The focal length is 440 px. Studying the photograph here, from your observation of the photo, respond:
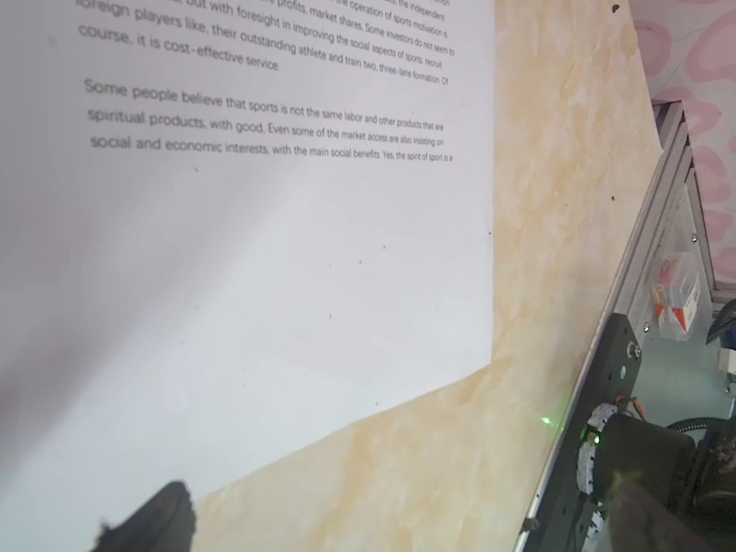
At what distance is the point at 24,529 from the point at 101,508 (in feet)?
0.054

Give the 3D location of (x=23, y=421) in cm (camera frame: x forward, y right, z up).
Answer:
(11.5, -8.4, -3.3)

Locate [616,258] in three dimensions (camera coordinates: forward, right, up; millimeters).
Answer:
(341, 203, 14)

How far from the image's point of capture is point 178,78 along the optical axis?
127 millimetres

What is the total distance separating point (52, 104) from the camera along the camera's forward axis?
111mm

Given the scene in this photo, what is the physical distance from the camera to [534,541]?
0.929ft

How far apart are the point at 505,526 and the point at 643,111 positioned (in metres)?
0.324

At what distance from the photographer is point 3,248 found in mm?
109

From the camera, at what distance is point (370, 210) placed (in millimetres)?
176

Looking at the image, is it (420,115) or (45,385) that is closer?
(45,385)

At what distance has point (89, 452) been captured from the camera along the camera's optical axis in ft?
0.408

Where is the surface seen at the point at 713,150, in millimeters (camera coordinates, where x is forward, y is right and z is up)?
(433, 368, 125)

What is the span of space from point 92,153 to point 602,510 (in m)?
0.371

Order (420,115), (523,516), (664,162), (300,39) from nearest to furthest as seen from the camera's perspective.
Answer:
(300,39) → (420,115) → (523,516) → (664,162)

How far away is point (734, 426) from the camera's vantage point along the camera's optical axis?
25.4cm

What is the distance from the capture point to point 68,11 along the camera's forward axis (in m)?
0.110

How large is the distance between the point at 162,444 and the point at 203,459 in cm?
1.4

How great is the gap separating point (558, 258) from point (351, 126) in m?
0.180

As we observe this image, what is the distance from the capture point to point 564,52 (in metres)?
0.260

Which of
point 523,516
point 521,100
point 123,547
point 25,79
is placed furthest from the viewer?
point 523,516

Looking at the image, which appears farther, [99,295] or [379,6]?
[379,6]

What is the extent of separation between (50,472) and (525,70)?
25.6 cm

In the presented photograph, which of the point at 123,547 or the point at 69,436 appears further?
the point at 69,436
